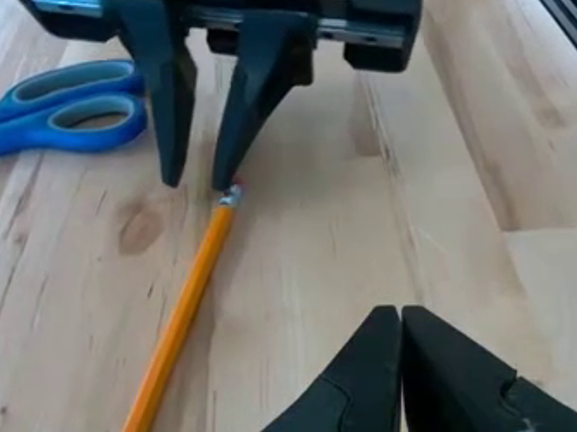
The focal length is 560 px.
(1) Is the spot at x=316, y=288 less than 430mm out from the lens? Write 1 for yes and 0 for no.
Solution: 1
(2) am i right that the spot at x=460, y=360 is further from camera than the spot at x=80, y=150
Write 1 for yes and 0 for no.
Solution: 0
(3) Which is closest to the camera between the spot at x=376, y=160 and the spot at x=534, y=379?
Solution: The spot at x=534, y=379.
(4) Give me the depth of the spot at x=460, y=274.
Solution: About 219mm.
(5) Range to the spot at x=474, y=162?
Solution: About 266mm.
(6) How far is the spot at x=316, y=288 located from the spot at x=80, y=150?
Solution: About 142mm.
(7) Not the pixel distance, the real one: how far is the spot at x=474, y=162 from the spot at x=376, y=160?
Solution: About 48mm.
